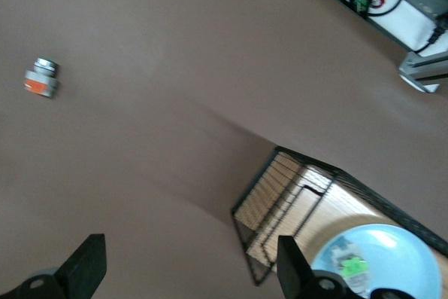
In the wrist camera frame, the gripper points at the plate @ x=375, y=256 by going down.
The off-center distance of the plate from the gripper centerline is 23.4 cm to the right.
